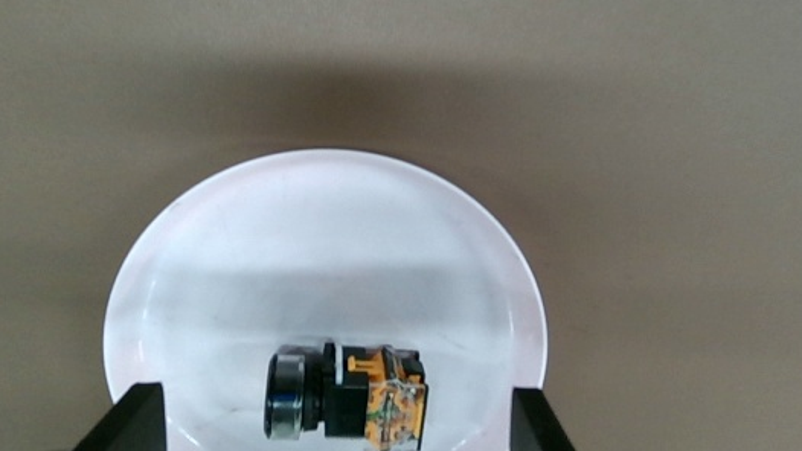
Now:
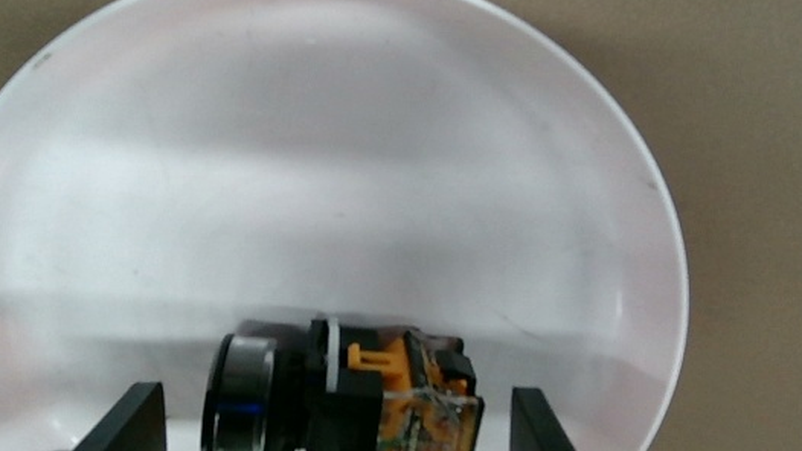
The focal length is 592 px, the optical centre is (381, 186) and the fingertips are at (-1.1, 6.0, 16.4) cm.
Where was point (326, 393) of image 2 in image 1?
[336, 386]
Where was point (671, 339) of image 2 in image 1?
[539, 344]
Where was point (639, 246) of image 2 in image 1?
[517, 291]
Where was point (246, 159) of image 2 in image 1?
[283, 249]
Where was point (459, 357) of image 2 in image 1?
[416, 362]
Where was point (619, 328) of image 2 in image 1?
[513, 339]
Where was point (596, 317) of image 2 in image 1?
[498, 334]
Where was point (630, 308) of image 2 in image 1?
[517, 327]
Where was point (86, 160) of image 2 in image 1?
[188, 254]
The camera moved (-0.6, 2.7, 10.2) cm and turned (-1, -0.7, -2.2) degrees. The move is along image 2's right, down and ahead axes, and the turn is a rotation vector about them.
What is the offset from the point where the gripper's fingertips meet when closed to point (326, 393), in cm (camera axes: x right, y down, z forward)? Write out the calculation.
Match in image 1: (336, 386)
Lens distortion: small, but the shift is too small to rely on once the turn is undone
Estimated depth ≈ 13.9 cm
Right of the camera = (x - centre x) · depth / focal length = (326 - 381) · 13.9 / 592 = -1.3 cm
Down from the camera = (y - centre y) · depth / focal length = (393 - 186) · 13.9 / 592 = 4.9 cm
Offset = (right, down, depth) - fingertips = (-1.3, 4.9, 13.9) - (-1.1, 6.0, 16.4) = (-0.2, -1.1, -2.5) cm
Is that point where the fingertips would close? maybe
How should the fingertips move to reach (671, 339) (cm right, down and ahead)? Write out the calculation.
Match in image 1: (539, 344)
Lens distortion: small
Corrected for the turn = (539, 344) rotated by (1, 0.7, 2.2) degrees = (540, 340)
Shift in x = 540 - 671 = -131 px
Pixels from centre = 540 - 381 = 159 px
Depth = (focal length · move right - pixels from centre · move ahead) / shift = (592 · (-0.6) - 159 · 10.2) / (-131) = (-355.2 - 1621.8) / (-131) = -1977 / (-131) = 15.1 cm
Right of the camera = (x - centre x) · depth / focal length = (671 - 381) · 15.1 / 592 = 7.4 cm
Down from the camera = (y - centre y) · depth / focal length = (339 - 186) · 15.1 / 592 = 3.9 cm
Offset = (right, down, depth) - fingertips = (7.4, 3.9, 15.1) - (-1.1, 6.0, 16.4) = (8.5, -2.1, -1.3) cm
Is that point where the fingertips would close? no
